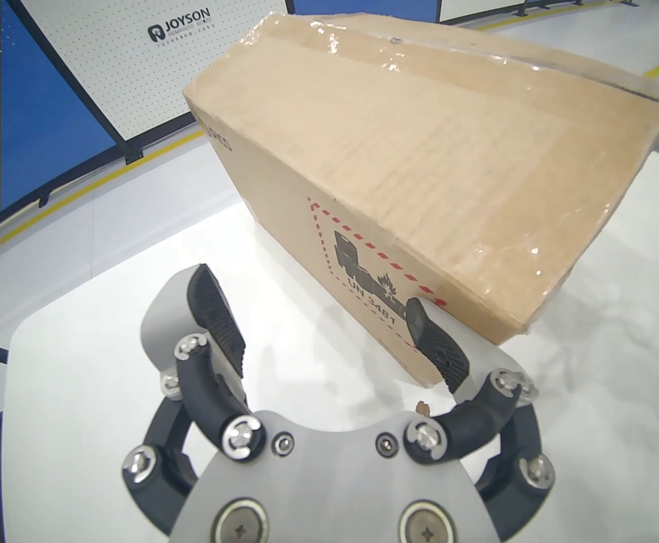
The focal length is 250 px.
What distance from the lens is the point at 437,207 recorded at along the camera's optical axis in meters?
0.097

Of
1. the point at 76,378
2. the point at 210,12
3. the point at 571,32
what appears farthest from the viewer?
the point at 571,32

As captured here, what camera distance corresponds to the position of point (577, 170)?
0.292 ft

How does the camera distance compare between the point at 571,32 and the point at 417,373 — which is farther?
the point at 571,32

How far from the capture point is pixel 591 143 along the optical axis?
9.1cm

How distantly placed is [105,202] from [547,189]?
2.185m

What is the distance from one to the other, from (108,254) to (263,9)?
6.145ft

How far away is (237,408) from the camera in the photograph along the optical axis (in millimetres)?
69

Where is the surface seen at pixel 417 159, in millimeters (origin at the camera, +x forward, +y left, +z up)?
(108, -36, 50)

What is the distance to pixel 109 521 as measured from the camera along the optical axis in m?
0.185

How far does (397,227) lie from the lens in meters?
0.098

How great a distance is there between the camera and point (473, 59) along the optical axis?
129 mm

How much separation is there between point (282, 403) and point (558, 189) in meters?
0.242

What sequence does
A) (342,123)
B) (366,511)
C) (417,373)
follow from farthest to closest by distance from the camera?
1. (417,373)
2. (342,123)
3. (366,511)

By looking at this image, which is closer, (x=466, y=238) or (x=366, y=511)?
(x=366, y=511)

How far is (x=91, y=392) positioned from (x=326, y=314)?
0.882ft

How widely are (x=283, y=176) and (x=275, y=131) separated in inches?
1.09

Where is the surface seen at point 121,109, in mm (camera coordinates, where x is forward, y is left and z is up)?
(1551, 1461, 1095)

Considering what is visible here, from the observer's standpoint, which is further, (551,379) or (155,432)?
(551,379)

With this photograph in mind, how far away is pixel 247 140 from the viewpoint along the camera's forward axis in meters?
0.152

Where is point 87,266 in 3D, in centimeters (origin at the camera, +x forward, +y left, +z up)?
(125.0, 134.6, 2.6)

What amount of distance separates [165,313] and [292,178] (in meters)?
0.091

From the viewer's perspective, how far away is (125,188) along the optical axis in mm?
1576
